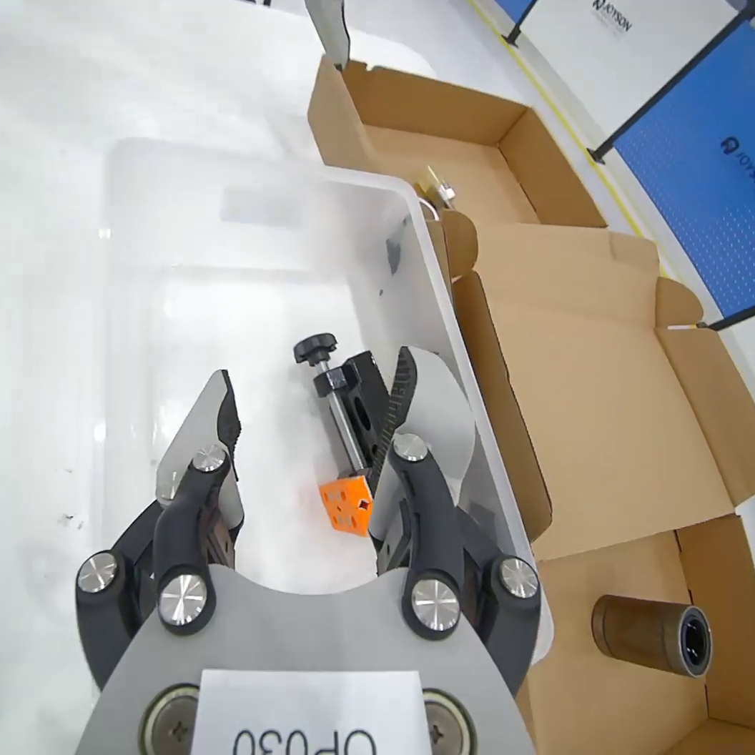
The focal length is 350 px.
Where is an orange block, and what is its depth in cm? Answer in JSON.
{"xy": [347, 505], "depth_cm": 21.3}
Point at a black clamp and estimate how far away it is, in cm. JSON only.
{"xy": [361, 401], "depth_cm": 23.6}
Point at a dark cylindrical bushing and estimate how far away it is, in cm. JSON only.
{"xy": [651, 632], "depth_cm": 23.5}
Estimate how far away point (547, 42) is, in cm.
223.7
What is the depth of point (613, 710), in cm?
24.6
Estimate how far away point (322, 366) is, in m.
0.261
